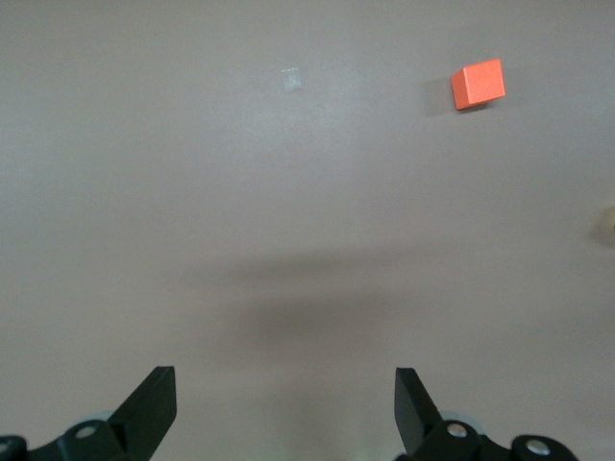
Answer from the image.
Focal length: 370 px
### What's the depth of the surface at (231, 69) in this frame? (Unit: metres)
The surface at (231, 69) sits about 0.533 m away.

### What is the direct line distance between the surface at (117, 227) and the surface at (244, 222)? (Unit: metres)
About 0.197 m apart.

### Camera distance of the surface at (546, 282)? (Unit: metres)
The camera is 0.581 m from the surface at (546, 282).

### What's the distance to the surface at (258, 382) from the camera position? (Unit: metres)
Depth: 0.611 m.

